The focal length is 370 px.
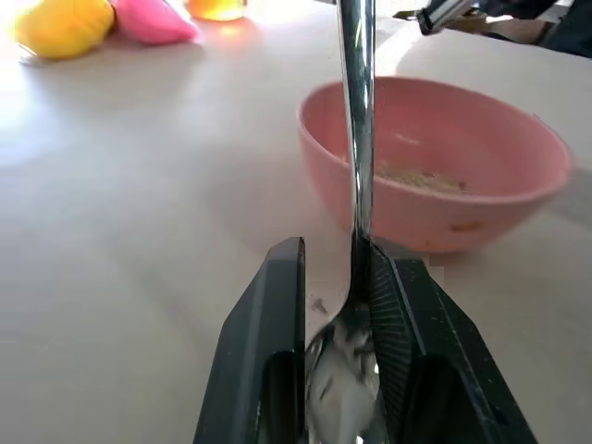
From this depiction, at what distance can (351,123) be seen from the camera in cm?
8.3

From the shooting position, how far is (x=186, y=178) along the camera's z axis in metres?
0.230

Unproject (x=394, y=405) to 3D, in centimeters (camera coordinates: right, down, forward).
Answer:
(1.8, 3.4, 6.7)

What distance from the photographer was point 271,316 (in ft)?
0.214

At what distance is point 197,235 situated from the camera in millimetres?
192

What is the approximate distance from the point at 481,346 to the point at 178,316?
0.122 meters

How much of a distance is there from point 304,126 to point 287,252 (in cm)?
11.6

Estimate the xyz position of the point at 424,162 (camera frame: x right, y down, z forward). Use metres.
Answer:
(0.079, -0.038, 0.233)

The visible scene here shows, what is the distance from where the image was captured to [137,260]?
0.176 meters

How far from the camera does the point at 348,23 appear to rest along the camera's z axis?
7.6cm

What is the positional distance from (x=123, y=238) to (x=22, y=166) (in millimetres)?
106

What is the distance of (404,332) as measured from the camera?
6.4 cm

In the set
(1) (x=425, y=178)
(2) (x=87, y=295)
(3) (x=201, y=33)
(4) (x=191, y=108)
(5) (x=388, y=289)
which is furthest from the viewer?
(3) (x=201, y=33)

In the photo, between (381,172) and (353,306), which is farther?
(381,172)

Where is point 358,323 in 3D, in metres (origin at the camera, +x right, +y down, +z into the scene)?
(0.016, 0.026, 0.096)

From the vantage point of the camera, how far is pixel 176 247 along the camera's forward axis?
0.184 meters

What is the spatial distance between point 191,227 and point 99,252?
1.79 inches

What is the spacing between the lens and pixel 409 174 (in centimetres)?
23.3

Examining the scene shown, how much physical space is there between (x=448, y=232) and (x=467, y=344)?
0.099m

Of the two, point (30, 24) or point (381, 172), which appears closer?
point (381, 172)

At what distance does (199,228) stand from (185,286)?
0.040 metres

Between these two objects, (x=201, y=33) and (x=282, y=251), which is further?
(x=201, y=33)

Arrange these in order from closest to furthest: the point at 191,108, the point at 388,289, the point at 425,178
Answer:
1. the point at 388,289
2. the point at 425,178
3. the point at 191,108
